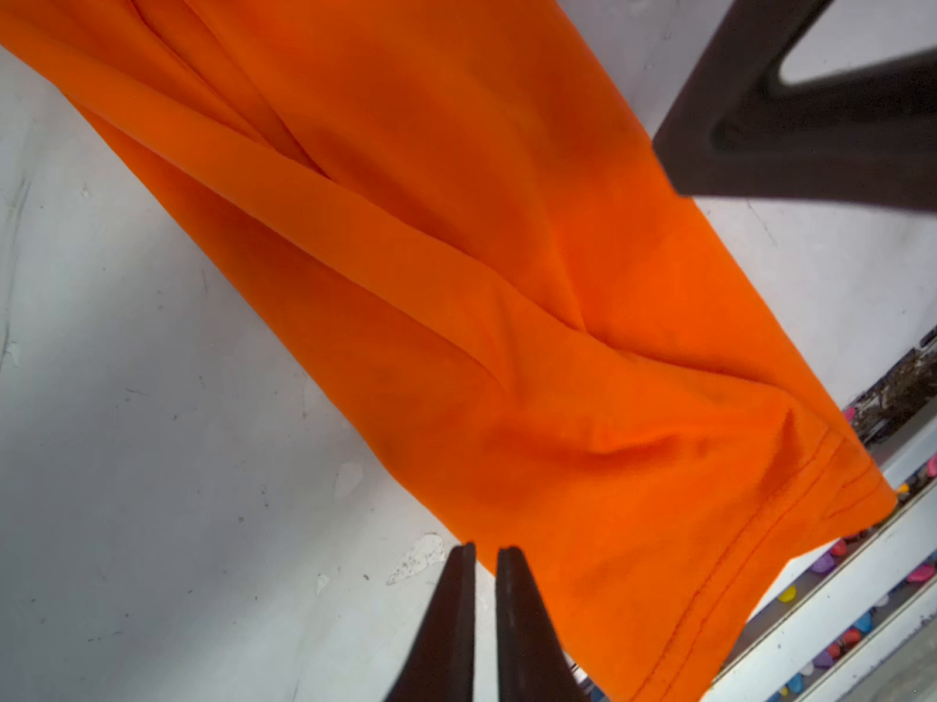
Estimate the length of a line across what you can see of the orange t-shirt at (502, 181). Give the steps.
Actual size ≈ 16.8 cm
Edges: (304, 367), (610, 82)
Size in pixels = sqrt((610 - 304)^2 + (367 - 82)^2) = 418 px
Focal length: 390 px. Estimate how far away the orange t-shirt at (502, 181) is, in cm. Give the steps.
Depth = focal length * actual size / size in pixels = 390 * 16.8 / 418 = 15.7 cm
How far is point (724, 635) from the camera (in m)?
0.15
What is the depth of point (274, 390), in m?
0.18
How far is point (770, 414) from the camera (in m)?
0.14
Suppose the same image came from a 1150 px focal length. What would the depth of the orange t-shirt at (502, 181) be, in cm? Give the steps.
Depth = focal length * actual size / size in pixels = 1150 * 16.8 / 418 = 46.2 cm
